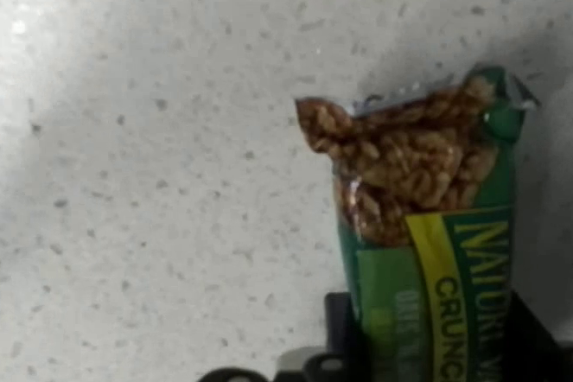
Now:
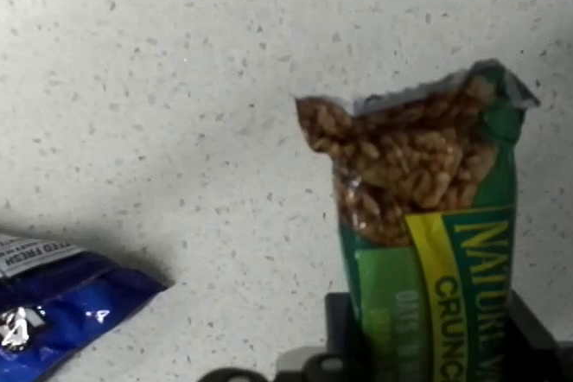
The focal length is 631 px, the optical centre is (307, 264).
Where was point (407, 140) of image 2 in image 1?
moved
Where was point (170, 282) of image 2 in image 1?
out of view
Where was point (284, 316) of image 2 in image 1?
out of view
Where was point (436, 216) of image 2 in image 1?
moved
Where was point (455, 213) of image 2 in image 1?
moved
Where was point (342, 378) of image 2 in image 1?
on the gripper
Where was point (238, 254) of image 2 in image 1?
out of view
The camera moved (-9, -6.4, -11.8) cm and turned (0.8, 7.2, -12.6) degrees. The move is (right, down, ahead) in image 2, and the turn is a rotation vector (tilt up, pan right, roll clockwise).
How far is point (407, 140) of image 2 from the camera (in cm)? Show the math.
Same point in image 1: it moved, so can't triangulate
Estimated depth ~ 13.0 cm
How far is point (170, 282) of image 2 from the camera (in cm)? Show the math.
Same point in image 1: out of view, so can't triangulate
Estimated depth ~ 26.5 cm
